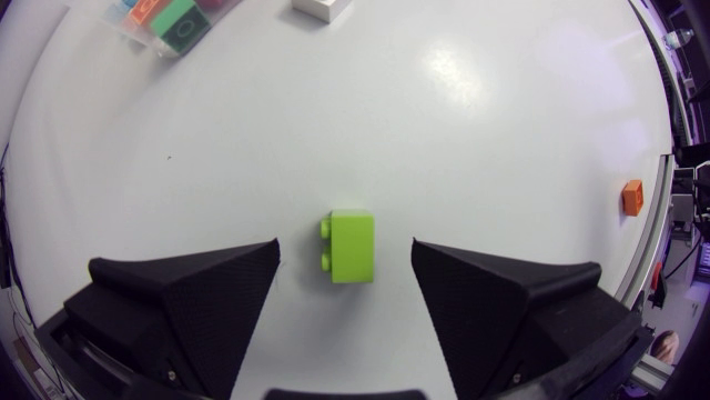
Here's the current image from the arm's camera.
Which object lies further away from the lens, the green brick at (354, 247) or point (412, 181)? point (412, 181)
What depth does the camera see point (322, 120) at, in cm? 13.9cm
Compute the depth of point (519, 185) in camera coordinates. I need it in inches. 5.6in
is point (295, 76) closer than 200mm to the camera yes
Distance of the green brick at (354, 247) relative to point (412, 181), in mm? 54mm
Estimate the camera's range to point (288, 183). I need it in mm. 138mm
